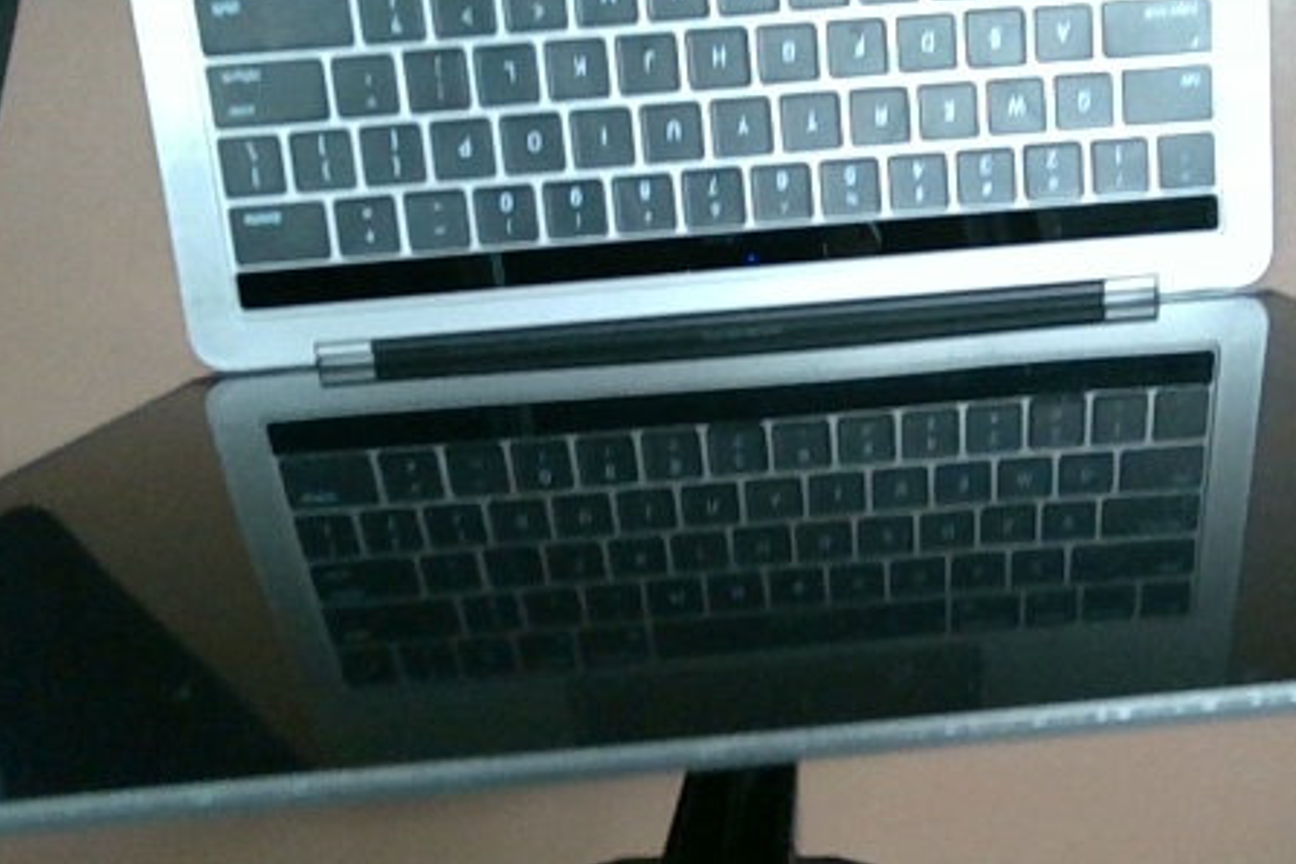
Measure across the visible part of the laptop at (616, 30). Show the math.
Real size ≈ 30.2 cm
Opposite edges: (137, 30), (1265, 30)
Apparent size = 1265 − 137 = 1128 px
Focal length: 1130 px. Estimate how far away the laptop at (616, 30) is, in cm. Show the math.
Depth = focal length × real size ÷ apparent size = 1130 × 30.2 ÷ 1128 = 30.3 cm
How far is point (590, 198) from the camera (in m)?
0.305
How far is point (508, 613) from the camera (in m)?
0.159
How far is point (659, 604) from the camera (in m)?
0.158
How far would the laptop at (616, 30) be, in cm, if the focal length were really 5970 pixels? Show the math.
Depth = focal length × real size ÷ apparent size = 5970 × 30.2 ÷ 1128 = 159.8 cm
